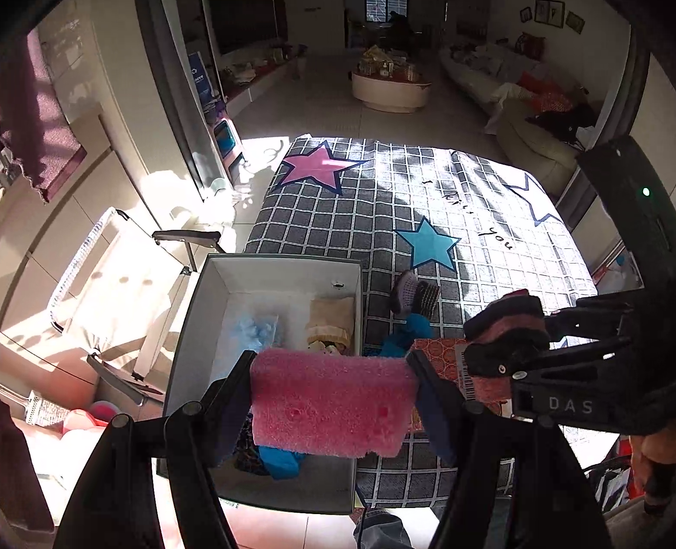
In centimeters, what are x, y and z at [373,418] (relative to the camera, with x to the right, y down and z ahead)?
(1.5, 5.9, 9.6)

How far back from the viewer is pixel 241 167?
1617 millimetres

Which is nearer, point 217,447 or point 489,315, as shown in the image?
point 217,447

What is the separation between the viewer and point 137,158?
0.823 metres

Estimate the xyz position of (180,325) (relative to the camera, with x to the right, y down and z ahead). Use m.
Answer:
(-0.491, 0.154, 0.712)

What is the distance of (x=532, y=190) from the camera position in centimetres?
58.9

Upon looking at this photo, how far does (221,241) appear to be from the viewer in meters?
1.246

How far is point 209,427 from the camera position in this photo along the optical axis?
0.065m

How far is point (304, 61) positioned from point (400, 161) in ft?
13.261

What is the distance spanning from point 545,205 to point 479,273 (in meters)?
0.391

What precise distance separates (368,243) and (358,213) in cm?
7.8

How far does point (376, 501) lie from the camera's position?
23.6cm

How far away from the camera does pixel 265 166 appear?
160.9cm

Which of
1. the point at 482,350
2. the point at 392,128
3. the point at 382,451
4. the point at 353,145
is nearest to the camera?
the point at 382,451

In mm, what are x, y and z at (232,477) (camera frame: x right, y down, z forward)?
(-130, 249, 237)

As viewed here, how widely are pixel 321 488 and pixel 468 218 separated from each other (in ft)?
1.819

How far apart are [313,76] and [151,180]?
314.3 cm

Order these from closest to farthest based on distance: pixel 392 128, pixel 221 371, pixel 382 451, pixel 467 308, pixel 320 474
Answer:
1. pixel 382 451
2. pixel 320 474
3. pixel 221 371
4. pixel 467 308
5. pixel 392 128

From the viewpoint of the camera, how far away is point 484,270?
43.6 cm

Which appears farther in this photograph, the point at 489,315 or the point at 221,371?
the point at 221,371

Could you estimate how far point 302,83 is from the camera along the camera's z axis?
8.949ft

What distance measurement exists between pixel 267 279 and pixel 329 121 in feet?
6.827

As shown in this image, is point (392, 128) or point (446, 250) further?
point (392, 128)
